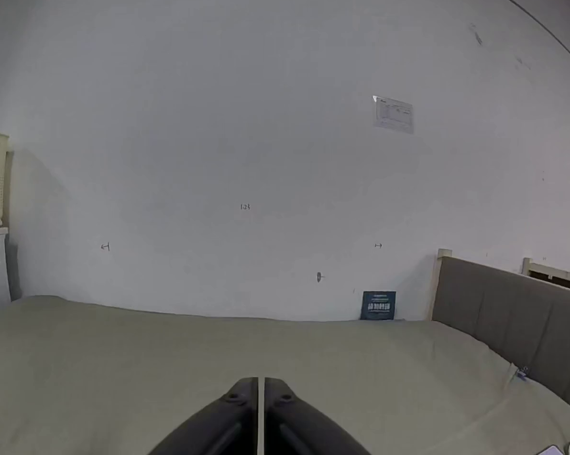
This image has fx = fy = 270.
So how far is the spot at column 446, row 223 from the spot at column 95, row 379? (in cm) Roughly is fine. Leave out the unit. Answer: 154
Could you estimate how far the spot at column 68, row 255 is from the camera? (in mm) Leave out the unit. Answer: 1034
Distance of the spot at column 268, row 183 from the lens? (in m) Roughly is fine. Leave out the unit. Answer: 1.14
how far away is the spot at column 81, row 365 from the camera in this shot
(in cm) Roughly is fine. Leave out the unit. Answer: 52
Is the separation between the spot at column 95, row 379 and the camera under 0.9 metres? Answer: yep
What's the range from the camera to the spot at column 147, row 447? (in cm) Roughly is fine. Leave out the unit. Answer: 33
